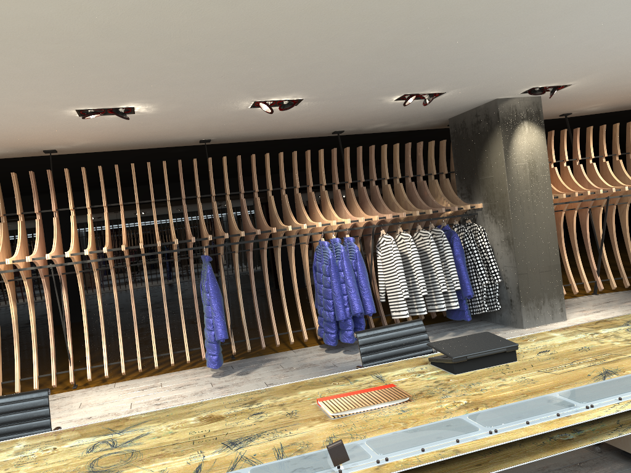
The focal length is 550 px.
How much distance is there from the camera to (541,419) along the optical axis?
1941 millimetres

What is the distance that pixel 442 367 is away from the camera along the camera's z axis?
8.84ft

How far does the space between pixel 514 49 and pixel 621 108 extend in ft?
16.9

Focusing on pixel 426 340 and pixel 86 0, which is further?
pixel 426 340

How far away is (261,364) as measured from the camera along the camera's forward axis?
632 cm

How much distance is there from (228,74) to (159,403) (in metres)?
3.15

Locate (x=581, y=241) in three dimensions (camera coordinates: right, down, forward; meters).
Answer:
(8.55, 0.47, 17.57)

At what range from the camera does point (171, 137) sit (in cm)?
658

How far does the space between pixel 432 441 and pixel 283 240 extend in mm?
11878

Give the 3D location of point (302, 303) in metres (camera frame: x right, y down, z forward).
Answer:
(-0.25, 1.54, 11.02)

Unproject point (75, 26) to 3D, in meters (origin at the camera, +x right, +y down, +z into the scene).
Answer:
(-1.33, -1.11, 3.02)

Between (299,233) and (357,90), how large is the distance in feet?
8.14

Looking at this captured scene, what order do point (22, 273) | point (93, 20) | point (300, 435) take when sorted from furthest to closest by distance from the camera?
point (22, 273), point (93, 20), point (300, 435)

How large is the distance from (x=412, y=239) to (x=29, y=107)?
423cm

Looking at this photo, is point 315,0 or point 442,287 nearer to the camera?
point 315,0

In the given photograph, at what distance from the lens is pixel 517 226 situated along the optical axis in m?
6.56

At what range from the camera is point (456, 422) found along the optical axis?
2.00 metres

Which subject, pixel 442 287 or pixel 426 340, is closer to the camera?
pixel 426 340

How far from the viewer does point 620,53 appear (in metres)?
5.07

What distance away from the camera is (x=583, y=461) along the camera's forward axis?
124 inches

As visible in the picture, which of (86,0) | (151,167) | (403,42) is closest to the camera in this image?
(86,0)

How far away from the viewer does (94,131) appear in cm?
574

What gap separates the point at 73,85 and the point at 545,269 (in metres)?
5.51
